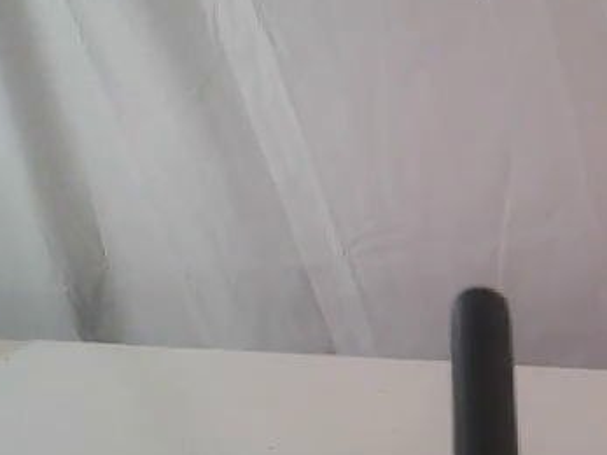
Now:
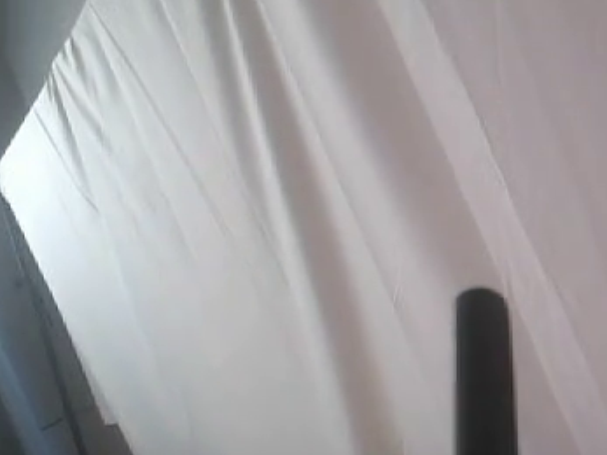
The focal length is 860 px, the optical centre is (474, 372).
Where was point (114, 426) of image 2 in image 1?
out of view
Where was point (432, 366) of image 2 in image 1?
[127, 107]
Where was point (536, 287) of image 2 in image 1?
[244, 29]
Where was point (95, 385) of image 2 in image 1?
out of view
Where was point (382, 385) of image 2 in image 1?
[67, 125]
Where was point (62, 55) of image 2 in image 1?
out of view
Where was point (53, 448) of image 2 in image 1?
out of view
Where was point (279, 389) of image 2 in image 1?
out of view
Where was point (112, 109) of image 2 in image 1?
out of view
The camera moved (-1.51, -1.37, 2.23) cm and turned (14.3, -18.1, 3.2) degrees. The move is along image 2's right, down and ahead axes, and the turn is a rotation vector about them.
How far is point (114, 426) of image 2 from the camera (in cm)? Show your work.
In image 1: out of view, so can't triangulate
Depth ~ 194.8 cm
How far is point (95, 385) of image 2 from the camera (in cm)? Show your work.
In image 1: out of view, so can't triangulate
Depth ~ 191.9 cm
